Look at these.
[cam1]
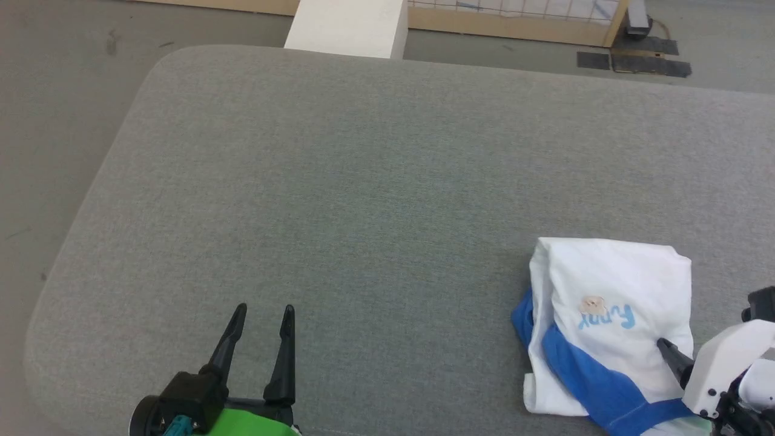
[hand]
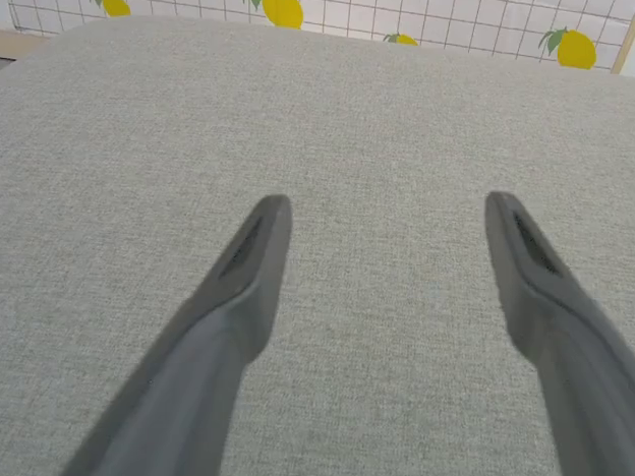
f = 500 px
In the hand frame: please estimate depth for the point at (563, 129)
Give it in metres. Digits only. 0.348
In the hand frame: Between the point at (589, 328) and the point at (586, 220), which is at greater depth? point at (586, 220)
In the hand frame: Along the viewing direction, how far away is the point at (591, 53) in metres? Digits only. 0.910
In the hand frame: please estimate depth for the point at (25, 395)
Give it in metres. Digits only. 0.210
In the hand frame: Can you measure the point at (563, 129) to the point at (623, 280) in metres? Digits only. 0.146
